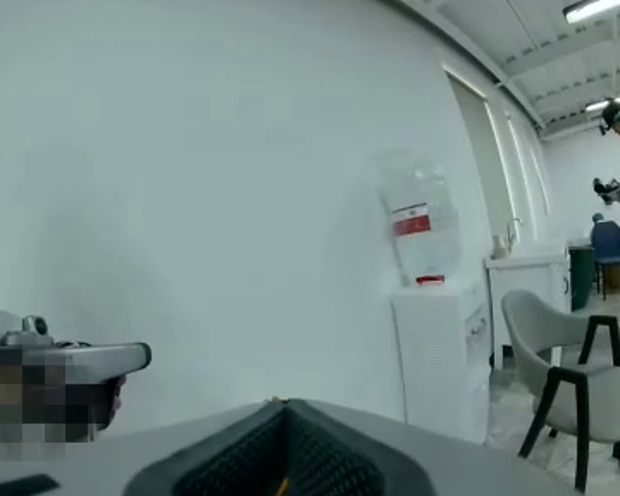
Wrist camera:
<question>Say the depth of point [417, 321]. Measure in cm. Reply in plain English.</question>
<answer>Somewhere near 93.3 centimetres.</answer>
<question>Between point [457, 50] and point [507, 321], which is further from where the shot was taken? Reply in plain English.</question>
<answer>That would be point [457, 50].</answer>
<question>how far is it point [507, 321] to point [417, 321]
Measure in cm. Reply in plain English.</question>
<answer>32.3 centimetres or so.</answer>
